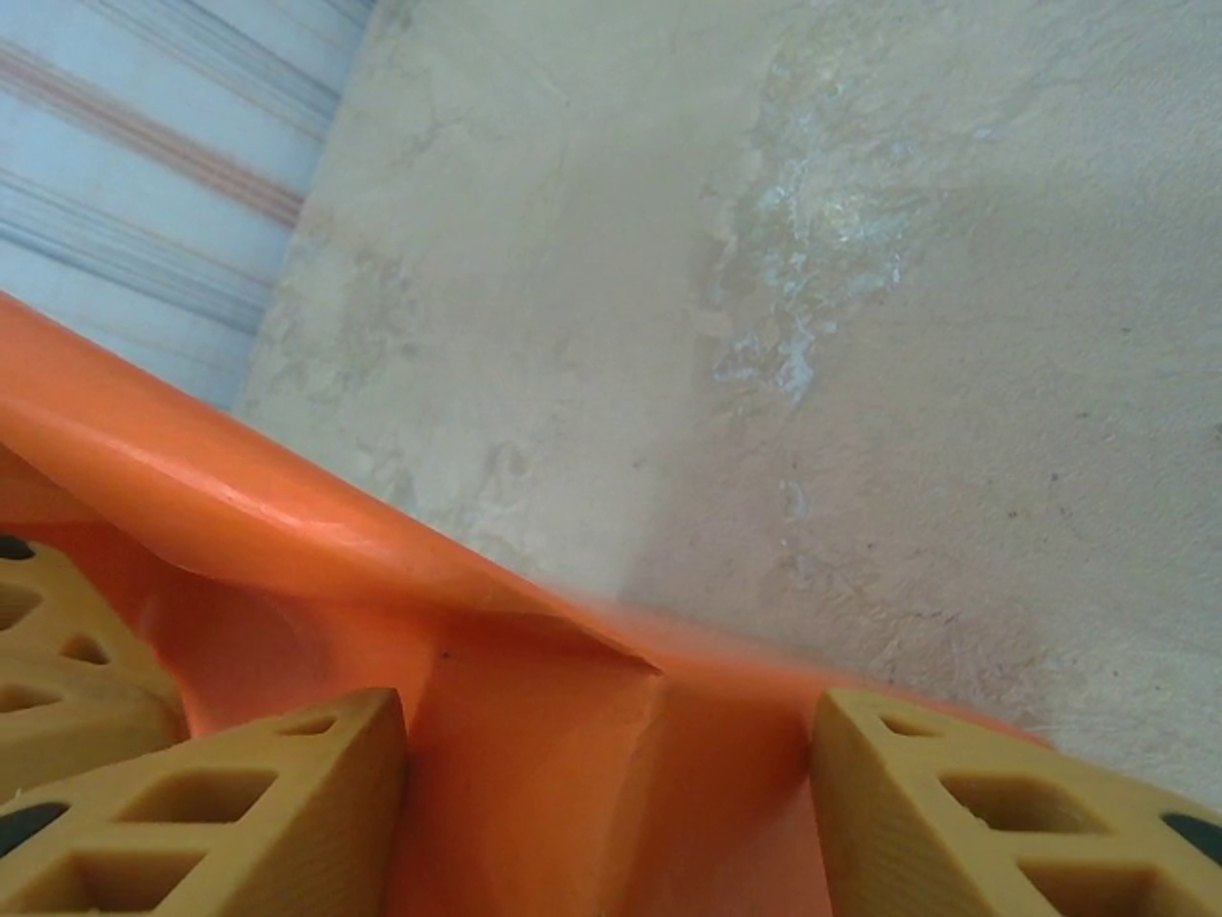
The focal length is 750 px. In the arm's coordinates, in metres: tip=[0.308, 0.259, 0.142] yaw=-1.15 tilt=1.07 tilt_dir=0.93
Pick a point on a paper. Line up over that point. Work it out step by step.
Paper: at (554, 765)
Spot straight below the gripper: (612, 725)
Offset right in the picture ≈ 0.006 m, ignoring height (the point only appears left of the landing spot because of the viewpoint)
Offset up in the picture ≈ -0.005 m
Picture right, in the arm's axes = (cos(yaw), sin(yaw)) = (cos(-1.15), sin(-1.15)) = (0.408, -0.913)
Picture up, in the arm's axes = (-sin(yaw), cos(yaw)) = (0.913, 0.408)
Move = offset right × picture right + offset up × picture up = 0.006 × (0.408, -0.913) + (-0.005) × (0.913, 0.408) = (-0.002, -0.008) m
New position = tip + move = (0.308, 0.259) + (-0.002, -0.008) = (0.306, 0.251) m
Length of the move = √((-0.002)² + (-0.008)²) = 0.008 m
Lined up to begin with (within 0.02 m)? 0.008 < 0.02, so yes
